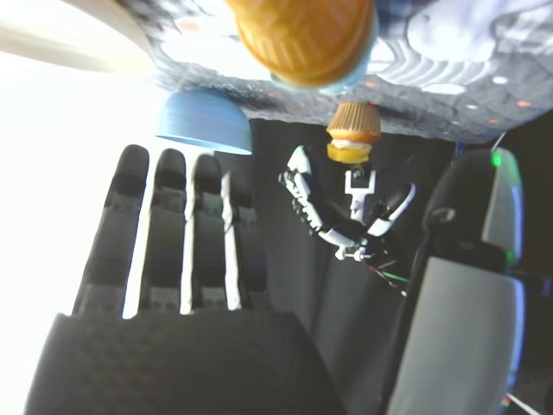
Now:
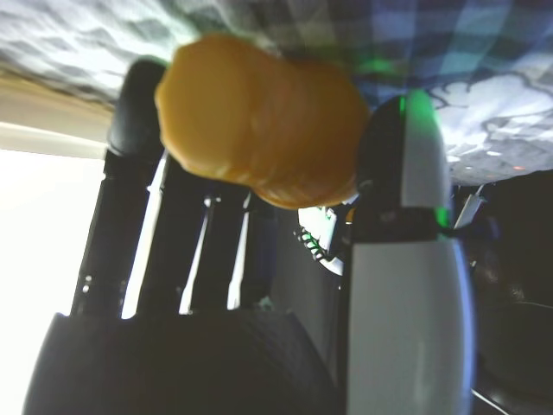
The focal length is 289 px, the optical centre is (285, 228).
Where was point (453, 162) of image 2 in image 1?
[458, 96]
